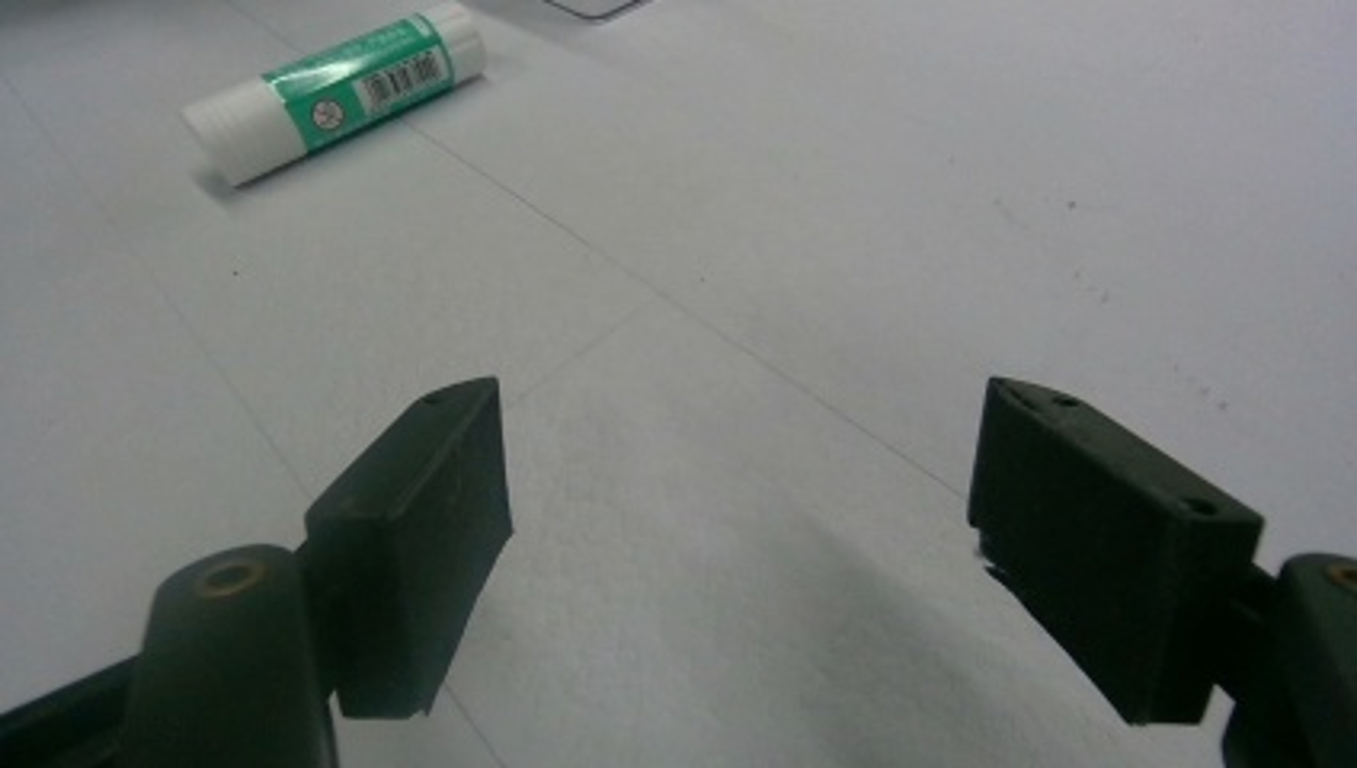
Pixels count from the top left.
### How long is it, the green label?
around 5.4 cm

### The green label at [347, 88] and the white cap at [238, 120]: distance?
Roughly 3.3 cm.

